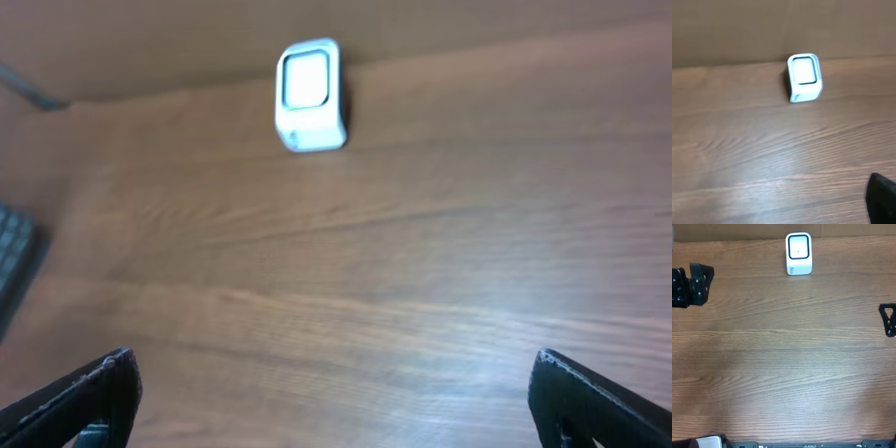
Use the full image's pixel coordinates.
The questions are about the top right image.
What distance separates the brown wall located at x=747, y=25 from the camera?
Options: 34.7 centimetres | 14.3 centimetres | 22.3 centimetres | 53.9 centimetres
53.9 centimetres
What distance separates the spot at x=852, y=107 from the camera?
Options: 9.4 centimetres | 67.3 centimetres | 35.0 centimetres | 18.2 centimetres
67.3 centimetres
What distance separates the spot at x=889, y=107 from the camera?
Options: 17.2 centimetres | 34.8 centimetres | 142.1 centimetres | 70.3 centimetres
70.3 centimetres
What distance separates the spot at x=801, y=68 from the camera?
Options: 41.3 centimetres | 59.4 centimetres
59.4 centimetres
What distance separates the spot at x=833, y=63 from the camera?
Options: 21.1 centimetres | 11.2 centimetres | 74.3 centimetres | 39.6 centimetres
74.3 centimetres
